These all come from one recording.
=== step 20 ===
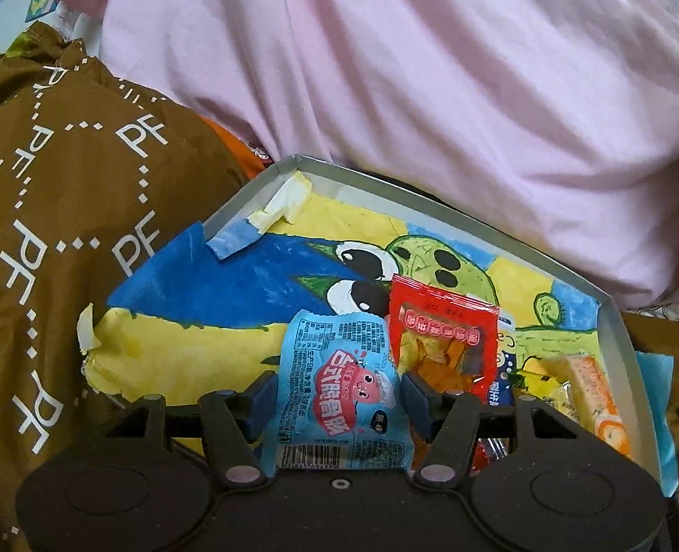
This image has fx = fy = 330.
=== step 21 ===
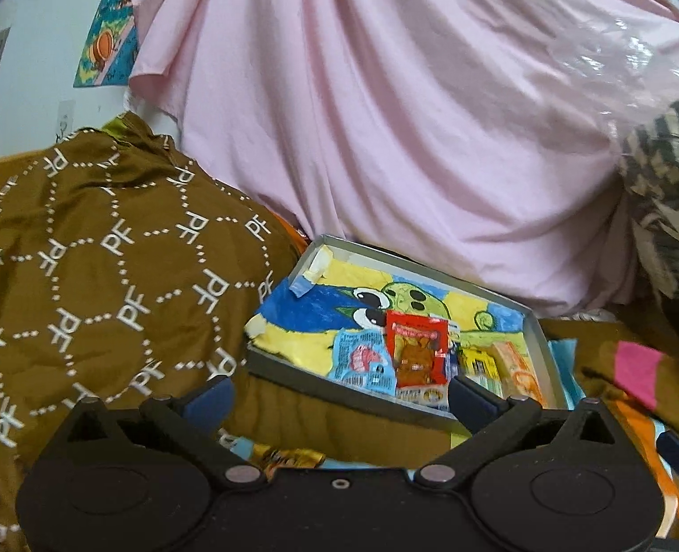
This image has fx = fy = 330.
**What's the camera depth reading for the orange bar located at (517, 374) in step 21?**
0.325 m.

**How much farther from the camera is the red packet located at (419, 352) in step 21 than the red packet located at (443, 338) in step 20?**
0.151 m.

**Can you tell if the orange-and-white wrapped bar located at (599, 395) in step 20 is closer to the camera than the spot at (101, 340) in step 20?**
No.

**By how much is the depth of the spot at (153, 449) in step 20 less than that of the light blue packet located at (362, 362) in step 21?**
0.259 m.

